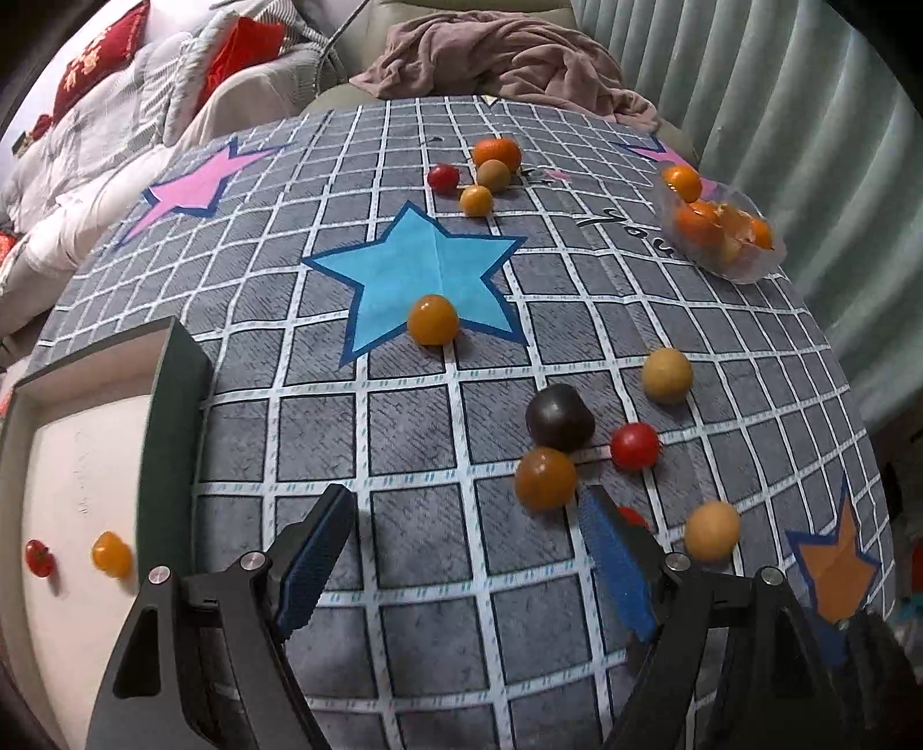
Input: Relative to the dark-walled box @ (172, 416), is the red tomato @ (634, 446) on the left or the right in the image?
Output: Right.
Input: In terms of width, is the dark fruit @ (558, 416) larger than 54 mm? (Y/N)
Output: N.
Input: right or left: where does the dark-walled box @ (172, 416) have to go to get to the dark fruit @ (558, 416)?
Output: Right.
